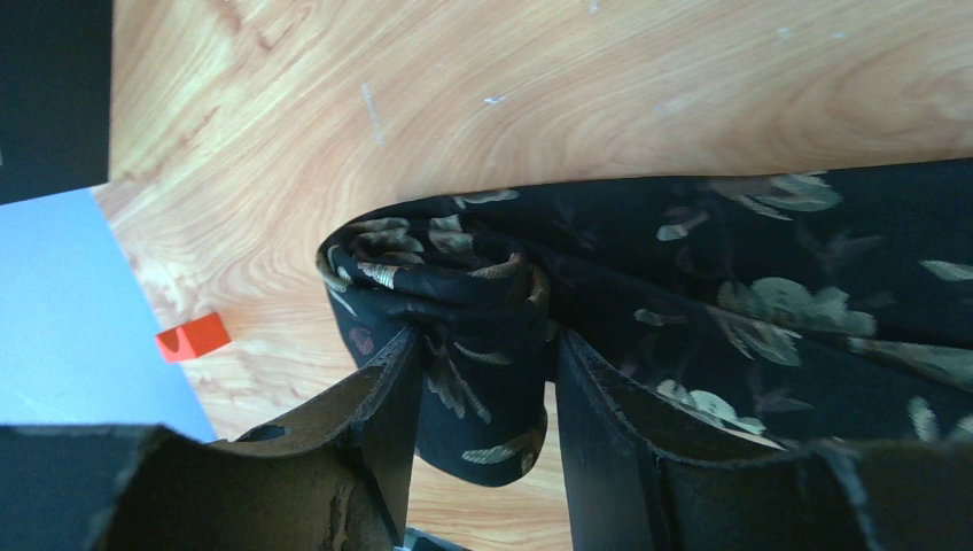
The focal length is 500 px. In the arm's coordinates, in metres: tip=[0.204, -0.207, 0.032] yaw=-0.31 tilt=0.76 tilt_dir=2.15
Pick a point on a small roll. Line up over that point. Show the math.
Small roll: pixel (459, 276)
Spot straight below the gripper: (490, 337)
Gap right in the picture ≈ 0.001 m
Gap up in the picture ≈ 0.027 m
Picture right, in the arm's axes = (cos(yaw), sin(yaw)) = (cos(-0.31), sin(-0.31)) = (0.952, -0.305)
Picture up, in the arm's axes = (-sin(yaw), cos(yaw)) = (0.305, 0.952)
Move = gap right × picture right + gap up × picture up = 0.001 × (0.952, -0.305) + 0.027 × (0.305, 0.952) = (0.009, 0.025) m
Goal = tip + move = (0.204, -0.207) + (0.009, 0.025) = (0.213, -0.182) m
Length of the move = √(0.009² + 0.025²) = 0.027 m
Lined up already (within 0.02 m)? 0.027 ≥ 0.02, so no
